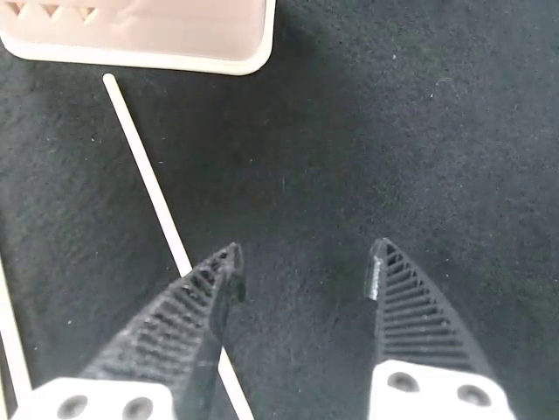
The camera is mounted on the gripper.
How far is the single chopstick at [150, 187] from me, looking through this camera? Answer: The depth is 194 mm.
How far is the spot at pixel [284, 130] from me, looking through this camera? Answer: The depth is 203 mm.
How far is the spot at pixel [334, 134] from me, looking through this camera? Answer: The depth is 203 mm.
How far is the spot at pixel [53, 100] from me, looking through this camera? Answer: The depth is 206 mm.
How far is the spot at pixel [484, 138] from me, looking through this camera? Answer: The depth is 204 mm.
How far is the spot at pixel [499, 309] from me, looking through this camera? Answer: The depth is 181 mm.
